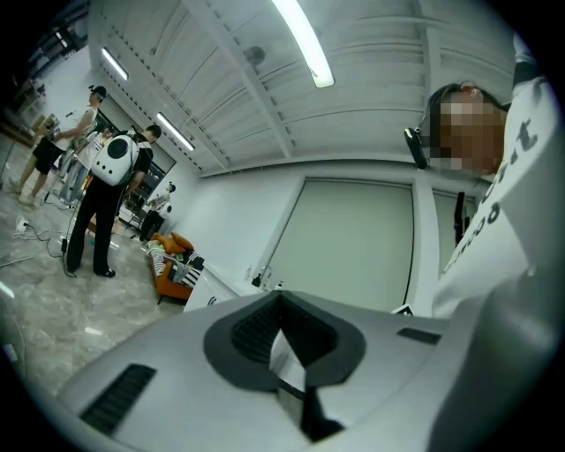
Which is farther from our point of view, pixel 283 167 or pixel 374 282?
pixel 283 167

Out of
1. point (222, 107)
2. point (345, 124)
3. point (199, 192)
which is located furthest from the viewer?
point (199, 192)

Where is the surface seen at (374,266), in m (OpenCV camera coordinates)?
(0.937, 0.411, 1.142)

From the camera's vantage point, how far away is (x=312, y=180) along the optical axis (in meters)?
2.083

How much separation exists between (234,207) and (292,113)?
1790mm

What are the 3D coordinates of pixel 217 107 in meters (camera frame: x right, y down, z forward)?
(-1.097, -2.051, 1.735)

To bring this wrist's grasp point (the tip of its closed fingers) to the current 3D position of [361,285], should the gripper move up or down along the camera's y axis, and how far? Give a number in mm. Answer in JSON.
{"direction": "down", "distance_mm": 536}

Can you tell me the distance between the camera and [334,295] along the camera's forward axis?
1184mm

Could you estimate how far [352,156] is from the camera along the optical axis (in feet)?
5.075

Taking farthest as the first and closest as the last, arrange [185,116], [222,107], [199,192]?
1. [199,192]
2. [185,116]
3. [222,107]

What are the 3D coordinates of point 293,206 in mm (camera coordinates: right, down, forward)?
(187, -281, 1948)

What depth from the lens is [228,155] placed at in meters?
2.951

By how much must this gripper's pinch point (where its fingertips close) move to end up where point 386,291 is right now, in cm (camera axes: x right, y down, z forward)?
(98.3, 57.6, 87.7)

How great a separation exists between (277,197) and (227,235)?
3.285ft

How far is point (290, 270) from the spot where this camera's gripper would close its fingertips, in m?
1.479

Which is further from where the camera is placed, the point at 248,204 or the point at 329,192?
the point at 248,204

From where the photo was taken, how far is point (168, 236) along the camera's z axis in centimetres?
331.8

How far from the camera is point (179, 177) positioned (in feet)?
11.719

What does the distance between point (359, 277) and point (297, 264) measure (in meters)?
0.690

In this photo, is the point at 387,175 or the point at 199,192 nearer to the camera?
the point at 387,175

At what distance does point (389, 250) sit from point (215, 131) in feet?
11.563

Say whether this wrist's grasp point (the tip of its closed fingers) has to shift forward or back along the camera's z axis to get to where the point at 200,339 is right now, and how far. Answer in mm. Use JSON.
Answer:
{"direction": "back", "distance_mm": 63}

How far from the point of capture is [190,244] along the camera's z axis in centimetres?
231.3

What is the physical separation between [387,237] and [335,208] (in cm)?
72.1

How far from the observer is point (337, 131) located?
1.491m

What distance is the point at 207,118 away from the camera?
6.627ft

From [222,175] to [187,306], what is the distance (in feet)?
10.960
